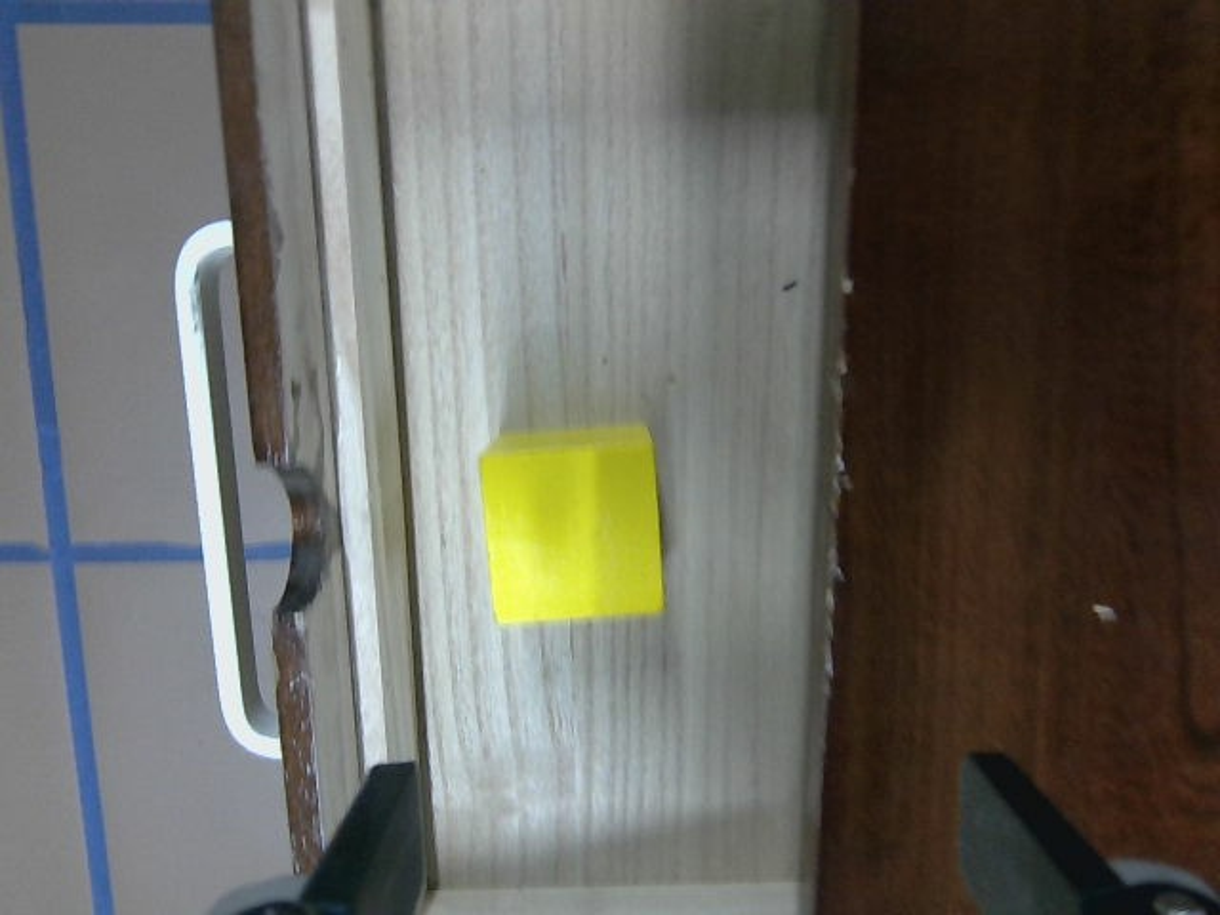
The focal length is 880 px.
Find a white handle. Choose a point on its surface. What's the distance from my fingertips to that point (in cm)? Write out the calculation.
Where the fingertips would meet: at (683, 778), depth: about 16.0 cm
White handle: at (252, 723), depth: about 27.8 cm
Forward = object depth - fingertip depth = 27.8 - 16.0 = 11.8 cm
Right of the fingertips: about -12.7 cm
Down from the fingertips: about 2.5 cm
Total distance = sqrt(forward^2 + right^2 + down^2) = sqrt(11.8^2 + (-12.7)^2 + 2.5^2) = 17.5 cm
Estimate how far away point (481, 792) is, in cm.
31.4
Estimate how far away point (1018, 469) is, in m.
0.21
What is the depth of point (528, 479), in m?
0.24
